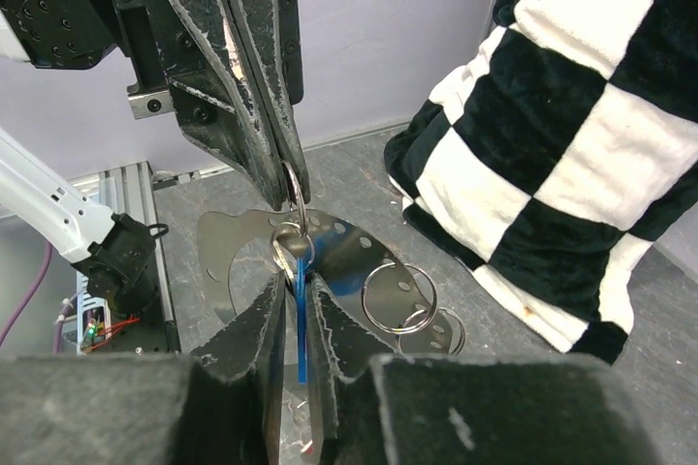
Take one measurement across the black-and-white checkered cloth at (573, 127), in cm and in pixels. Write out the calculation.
Physical size ≈ 32.1 cm
Edges: (478, 54), (683, 212)
Apparent size = sqrt((683 - 478)^2 + (212 - 54)^2) = 259 px
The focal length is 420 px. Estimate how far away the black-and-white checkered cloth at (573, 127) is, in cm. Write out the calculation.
Depth = focal length * physical size / apparent size = 420 * 32.1 / 259 = 52.1 cm
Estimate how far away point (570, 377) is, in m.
0.03
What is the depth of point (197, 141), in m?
0.17
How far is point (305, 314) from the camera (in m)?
0.12
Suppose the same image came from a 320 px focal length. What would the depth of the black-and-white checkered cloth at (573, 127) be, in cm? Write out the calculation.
Depth = focal length * physical size / apparent size = 320 * 32.1 / 259 = 39.7 cm
